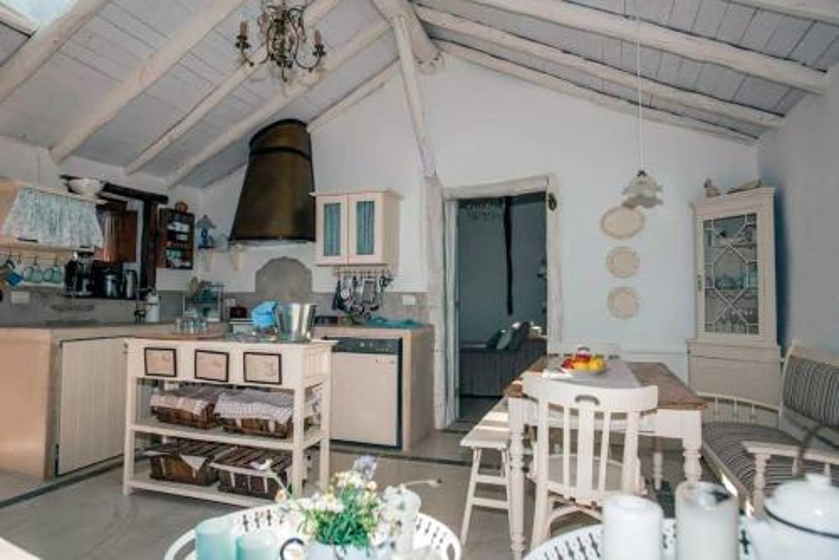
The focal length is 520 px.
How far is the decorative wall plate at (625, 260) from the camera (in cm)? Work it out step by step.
Opposite edges: (605, 262), (640, 262)
Physical span ≈ 28.3 cm
Span in the image = 640 - 605 = 35 px
Depth = focal length * physical span / span in the image = 520 * 28.3 / 35 = 420.5 cm
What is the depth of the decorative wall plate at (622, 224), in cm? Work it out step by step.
Opposite edges: (600, 222), (644, 222)
Physical span ≈ 35.9 cm
Span in the image = 644 - 600 = 44 px
Depth = focal length * physical span / span in the image = 520 * 35.9 / 44 = 424.3 cm
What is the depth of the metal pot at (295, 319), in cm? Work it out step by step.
Opposite edges: (276, 321), (314, 321)
Physical span ≈ 21.7 cm
Span in the image = 314 - 276 = 38 px
Depth = focal length * physical span / span in the image = 520 * 21.7 / 38 = 296.9 cm
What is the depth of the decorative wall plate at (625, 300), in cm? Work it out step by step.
Opposite edges: (607, 302), (640, 302)
Physical span ≈ 26.9 cm
Span in the image = 640 - 607 = 33 px
Depth = focal length * physical span / span in the image = 520 * 26.9 / 33 = 423.9 cm
